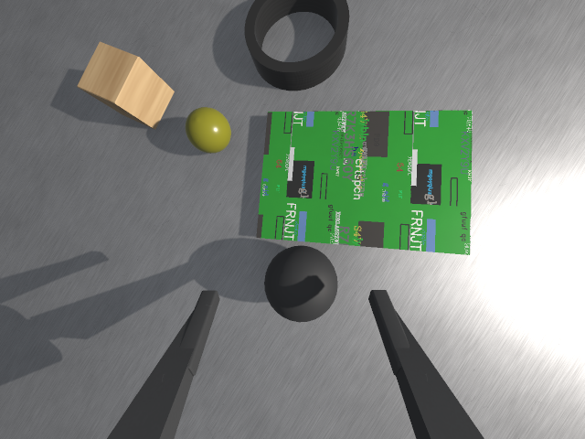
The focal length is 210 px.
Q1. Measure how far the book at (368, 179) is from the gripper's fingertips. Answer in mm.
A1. Estimated at 118 millimeters.

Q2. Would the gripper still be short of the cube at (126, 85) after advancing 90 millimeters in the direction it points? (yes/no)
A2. yes

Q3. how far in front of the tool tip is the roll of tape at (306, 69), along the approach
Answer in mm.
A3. 153 millimeters from the fingertips.

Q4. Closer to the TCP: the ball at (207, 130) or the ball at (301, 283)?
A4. Nearer: the ball at (301, 283)

